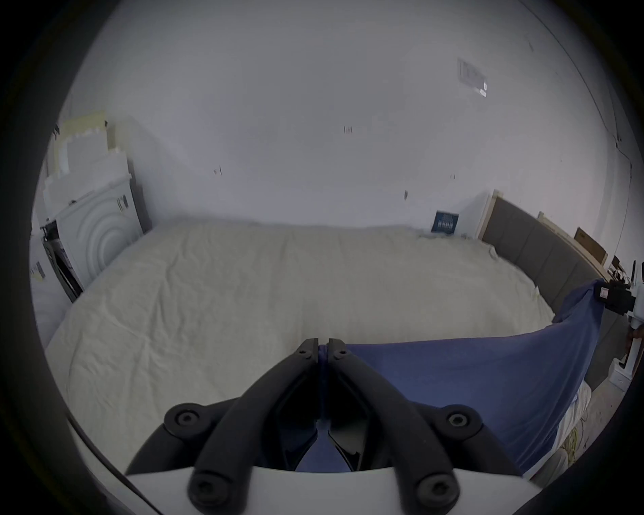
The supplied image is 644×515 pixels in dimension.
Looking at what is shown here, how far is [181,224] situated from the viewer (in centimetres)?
86.4

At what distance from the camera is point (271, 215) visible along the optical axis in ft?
3.191

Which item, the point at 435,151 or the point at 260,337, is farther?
the point at 435,151

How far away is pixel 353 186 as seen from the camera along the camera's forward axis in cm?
89.6

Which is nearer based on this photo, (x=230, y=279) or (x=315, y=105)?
(x=230, y=279)

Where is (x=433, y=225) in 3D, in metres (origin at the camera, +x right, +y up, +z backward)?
(0.657, 0.191, -1.004)

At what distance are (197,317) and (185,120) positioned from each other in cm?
97.3

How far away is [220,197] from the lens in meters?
0.910

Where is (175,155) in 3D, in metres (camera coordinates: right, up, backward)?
(-0.804, 0.560, -0.755)

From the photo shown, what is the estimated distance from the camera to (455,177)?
84.2 cm

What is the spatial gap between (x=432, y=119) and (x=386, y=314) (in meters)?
0.939

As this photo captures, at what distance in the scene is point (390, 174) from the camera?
33.81 inches

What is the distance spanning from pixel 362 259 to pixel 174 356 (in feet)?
2.144

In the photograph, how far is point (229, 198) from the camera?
91.5cm

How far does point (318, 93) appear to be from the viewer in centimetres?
64.7

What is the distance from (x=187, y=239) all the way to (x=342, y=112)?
90.4cm

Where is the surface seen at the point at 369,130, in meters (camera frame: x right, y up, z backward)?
(0.218, 0.587, -0.744)

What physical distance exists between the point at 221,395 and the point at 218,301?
261 millimetres

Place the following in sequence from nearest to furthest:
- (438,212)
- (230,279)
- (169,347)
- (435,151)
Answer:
(169,347) < (230,279) < (435,151) < (438,212)

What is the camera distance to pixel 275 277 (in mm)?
579

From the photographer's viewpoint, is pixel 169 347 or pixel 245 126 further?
pixel 245 126

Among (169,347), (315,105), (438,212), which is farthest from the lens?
(438,212)

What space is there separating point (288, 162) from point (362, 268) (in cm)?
59.7
